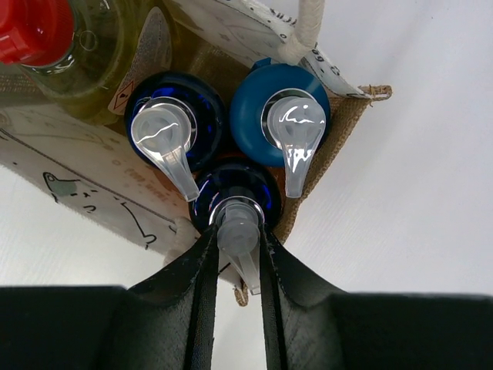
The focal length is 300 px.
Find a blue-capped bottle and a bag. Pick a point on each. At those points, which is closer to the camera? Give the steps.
Blue-capped bottle: pixel (175, 113), depth ≈ 11.7 cm
Bag: pixel (86, 166), depth ≈ 17.4 cm
Compare the depths: 11.7 < 17.4
Closer: blue-capped bottle
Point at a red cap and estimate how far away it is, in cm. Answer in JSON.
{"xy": [36, 27], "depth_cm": 8.7}
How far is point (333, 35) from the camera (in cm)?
27.8
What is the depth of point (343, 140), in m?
0.15
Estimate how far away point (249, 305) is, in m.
0.35
